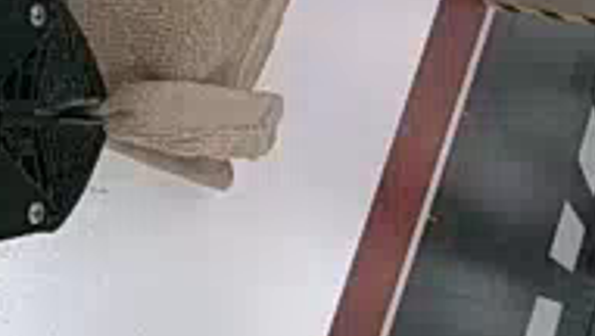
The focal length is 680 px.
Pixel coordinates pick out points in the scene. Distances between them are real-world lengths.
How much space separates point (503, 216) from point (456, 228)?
0.976 meters

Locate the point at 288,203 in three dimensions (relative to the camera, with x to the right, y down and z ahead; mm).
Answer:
(-5, 22, 436)

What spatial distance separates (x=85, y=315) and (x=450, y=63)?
2752 millimetres

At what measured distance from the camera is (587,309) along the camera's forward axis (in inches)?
407.29

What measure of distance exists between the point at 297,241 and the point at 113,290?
155 mm

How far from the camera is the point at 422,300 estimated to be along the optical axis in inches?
135.48

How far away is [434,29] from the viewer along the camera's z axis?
2.644 metres

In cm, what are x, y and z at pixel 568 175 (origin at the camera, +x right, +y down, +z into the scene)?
(255.9, 7.2, 627.0)

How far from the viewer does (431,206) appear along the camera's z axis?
319.4cm

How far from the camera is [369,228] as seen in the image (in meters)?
2.629

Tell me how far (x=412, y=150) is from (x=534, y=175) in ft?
8.431

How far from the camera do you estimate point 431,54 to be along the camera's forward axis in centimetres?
269.6

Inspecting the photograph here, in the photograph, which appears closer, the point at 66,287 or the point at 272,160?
the point at 66,287

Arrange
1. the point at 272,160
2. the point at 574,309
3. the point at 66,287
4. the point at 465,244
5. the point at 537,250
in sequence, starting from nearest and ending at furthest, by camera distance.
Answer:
the point at 66,287 < the point at 272,160 < the point at 465,244 < the point at 537,250 < the point at 574,309

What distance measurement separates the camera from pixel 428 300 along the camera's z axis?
354.6cm

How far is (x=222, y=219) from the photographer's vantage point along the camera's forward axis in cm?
38.3

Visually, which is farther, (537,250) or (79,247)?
(537,250)

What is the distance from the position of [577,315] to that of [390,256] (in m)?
8.010

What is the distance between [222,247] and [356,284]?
7.678 ft

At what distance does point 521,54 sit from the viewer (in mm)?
3880

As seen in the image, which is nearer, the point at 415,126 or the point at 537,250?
the point at 415,126

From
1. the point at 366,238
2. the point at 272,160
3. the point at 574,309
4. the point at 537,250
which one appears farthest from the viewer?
the point at 574,309

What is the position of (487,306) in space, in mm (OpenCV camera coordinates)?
(1347, 972, 4802)
